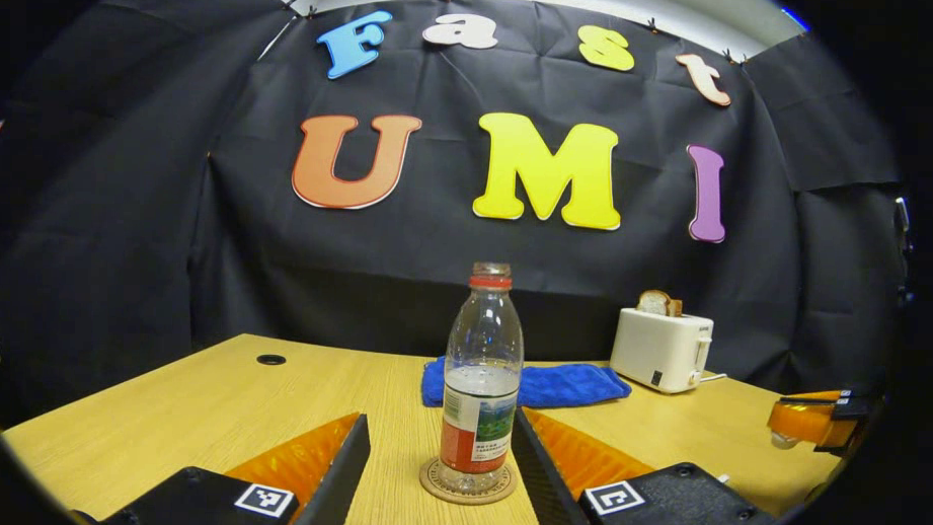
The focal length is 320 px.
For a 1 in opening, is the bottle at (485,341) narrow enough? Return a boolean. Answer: false
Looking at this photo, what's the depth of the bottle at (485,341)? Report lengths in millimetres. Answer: roughly 199 mm
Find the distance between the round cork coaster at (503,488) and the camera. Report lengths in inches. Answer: roughly 8.5 in
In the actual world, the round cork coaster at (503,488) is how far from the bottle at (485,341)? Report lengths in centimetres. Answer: roughly 15.9 cm
